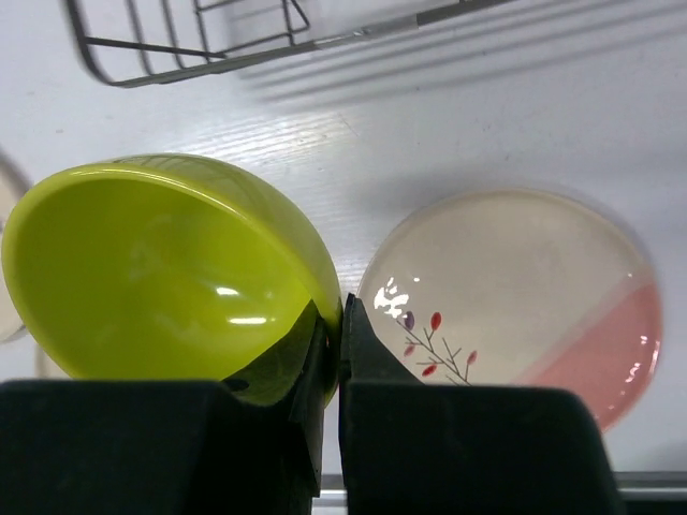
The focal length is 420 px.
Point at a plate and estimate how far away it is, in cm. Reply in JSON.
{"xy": [505, 287], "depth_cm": 30.0}
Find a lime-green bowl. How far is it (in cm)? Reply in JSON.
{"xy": [154, 267], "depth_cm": 17.2}
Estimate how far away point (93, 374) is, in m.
0.15
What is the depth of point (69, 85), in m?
0.34
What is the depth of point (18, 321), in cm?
39.9
